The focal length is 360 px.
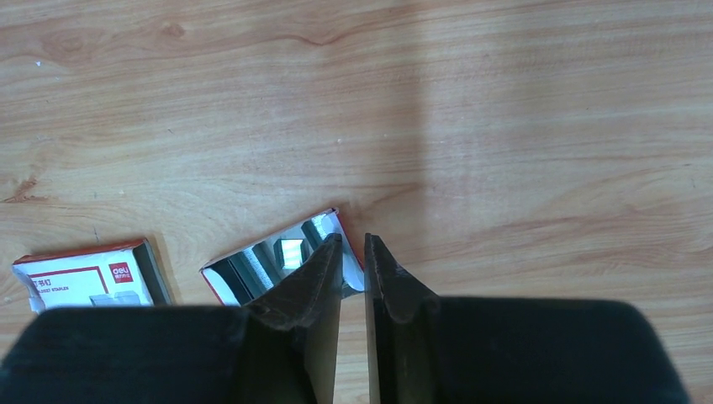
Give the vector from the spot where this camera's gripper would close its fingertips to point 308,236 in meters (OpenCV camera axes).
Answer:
(-0.013, -0.002, 0.009)

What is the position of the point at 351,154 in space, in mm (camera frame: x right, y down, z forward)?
(0, -19, 150)

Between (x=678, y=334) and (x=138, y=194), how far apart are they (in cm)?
25.1

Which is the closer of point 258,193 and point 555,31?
point 555,31

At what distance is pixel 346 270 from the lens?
6.21 inches

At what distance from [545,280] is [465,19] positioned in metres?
0.113

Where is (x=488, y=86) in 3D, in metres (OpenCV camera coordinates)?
(0.052, -0.043, 0.136)

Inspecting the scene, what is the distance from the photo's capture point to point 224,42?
0.142m

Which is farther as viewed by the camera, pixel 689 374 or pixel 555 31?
pixel 689 374

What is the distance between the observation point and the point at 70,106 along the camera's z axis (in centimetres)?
15.7

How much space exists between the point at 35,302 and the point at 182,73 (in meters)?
0.138

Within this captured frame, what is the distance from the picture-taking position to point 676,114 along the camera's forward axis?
5.19 inches

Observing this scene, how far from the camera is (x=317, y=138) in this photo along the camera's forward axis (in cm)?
14.9

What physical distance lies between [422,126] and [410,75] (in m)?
0.020

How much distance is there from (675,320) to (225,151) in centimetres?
20.9

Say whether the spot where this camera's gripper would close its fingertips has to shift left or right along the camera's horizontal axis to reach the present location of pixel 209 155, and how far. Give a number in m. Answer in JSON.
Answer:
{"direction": "left", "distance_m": 0.056}

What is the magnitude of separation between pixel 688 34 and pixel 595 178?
2.18 inches

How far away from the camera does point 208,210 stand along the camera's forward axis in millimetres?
165

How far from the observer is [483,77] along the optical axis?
0.135 m

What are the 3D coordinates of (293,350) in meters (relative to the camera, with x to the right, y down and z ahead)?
(-0.008, 0.021, 0.049)

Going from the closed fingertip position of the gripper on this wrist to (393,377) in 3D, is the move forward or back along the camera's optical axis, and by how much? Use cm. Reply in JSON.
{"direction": "back", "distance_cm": 9.1}

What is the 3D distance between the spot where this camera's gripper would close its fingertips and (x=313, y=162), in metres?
0.036

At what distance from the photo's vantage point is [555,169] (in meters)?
0.143

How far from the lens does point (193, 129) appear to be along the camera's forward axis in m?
0.154

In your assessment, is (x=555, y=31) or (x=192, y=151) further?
(x=192, y=151)
